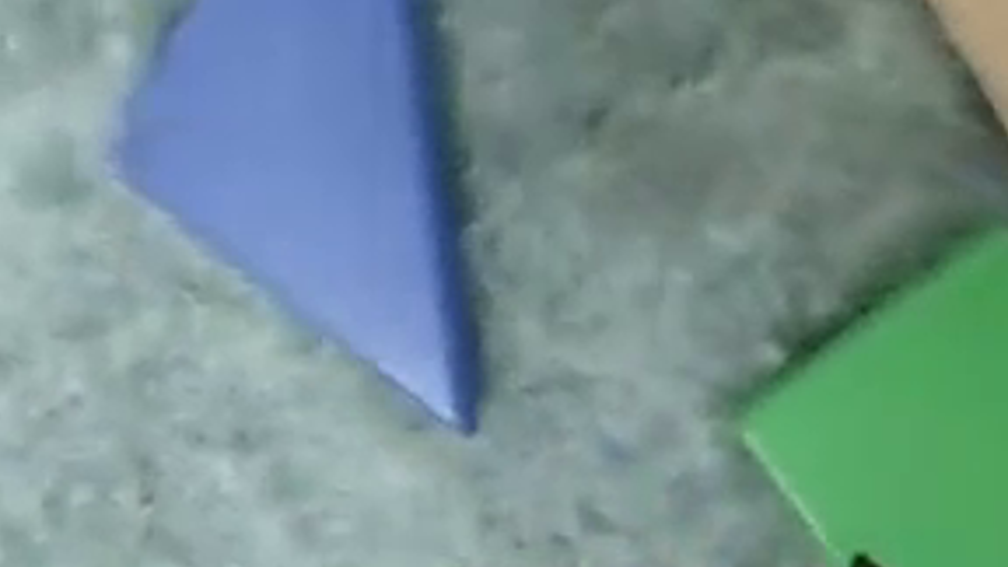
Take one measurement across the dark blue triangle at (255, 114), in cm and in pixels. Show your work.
Real size ≈ 3.2 cm
Endpoints: (120, 131), (440, 93)
Size in the image = √((440 - 120)² + (131 - 93)²) = 322 px
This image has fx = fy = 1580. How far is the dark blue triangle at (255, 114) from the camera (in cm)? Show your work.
Depth = focal length · real size / size in the image = 1580 · 3.2 / 322 = 15.7 cm
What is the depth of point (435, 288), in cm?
16.3
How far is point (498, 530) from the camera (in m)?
0.179
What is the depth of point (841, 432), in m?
0.166
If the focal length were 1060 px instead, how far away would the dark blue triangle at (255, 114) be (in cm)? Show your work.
Depth = focal length · real size / size in the image = 1060 · 3.2 / 322 = 10.5 cm
